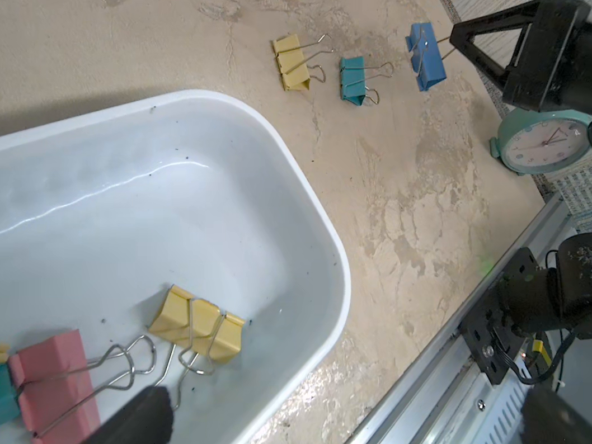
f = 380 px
Give the straight-line distance between the pink clip at 49,359 and the tool tip.
[a] 4cm
[b] 8cm
[c] 17cm
[d] 2cm
[c] 17cm
In which lateral direction, left or right, does the white storage box at 38,231 sit relative to the gripper?
[a] right
[b] left
[b] left
Distance the end effector must still advance to come level with the white storage box at 38,231?
[a] 21cm
[b] 11cm
[c] 6cm
[b] 11cm
